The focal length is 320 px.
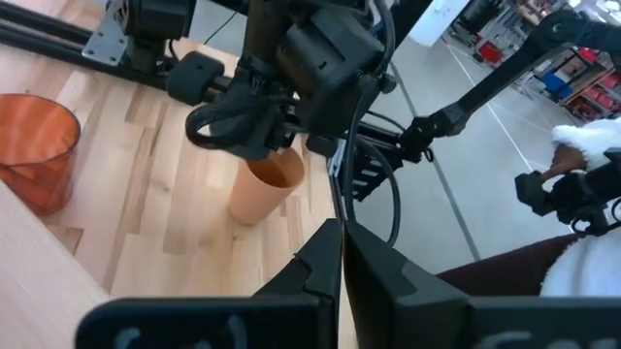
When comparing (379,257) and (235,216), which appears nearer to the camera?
(379,257)

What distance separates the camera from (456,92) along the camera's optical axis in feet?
12.56

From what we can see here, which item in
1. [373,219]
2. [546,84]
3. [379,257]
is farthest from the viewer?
[546,84]

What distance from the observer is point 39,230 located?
0.23 meters

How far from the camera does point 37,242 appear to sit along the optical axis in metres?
0.22

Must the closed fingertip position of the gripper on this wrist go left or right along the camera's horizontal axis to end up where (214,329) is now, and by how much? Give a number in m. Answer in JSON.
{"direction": "left", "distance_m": 0.021}

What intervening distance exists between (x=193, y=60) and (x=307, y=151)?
13.50 inches

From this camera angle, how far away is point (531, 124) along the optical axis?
4656 mm

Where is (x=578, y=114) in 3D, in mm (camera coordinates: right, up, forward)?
(4296, 1023, 5025)

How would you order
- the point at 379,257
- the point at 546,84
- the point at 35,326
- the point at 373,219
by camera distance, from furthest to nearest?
1. the point at 546,84
2. the point at 373,219
3. the point at 35,326
4. the point at 379,257

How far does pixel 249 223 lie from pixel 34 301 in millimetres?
284

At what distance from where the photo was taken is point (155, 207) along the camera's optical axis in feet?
1.40

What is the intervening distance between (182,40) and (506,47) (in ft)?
18.52

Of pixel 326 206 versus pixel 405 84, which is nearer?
pixel 326 206

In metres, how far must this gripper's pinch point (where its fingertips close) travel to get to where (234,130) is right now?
0.18

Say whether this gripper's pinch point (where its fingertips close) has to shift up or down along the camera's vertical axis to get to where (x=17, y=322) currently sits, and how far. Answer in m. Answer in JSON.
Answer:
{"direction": "down", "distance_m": 0.070}

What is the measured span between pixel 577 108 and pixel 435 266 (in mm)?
4923

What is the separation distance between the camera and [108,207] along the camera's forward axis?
39.6cm

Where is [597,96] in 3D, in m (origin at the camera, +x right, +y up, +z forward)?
(4.357, 1.253, 4.769)

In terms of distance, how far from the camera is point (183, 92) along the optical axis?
316mm

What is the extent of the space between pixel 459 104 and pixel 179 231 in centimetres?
61.4

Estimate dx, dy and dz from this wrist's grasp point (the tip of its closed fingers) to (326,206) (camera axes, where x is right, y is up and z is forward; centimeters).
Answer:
(1.4, -3.2, 47.0)

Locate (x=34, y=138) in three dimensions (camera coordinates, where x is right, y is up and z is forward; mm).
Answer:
(-305, 44, 340)

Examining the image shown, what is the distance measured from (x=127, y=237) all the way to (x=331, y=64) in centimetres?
33.8

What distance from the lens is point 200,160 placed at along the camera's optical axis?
0.51 m

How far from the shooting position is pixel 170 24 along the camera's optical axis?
1.525 ft

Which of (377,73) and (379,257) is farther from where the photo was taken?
(377,73)
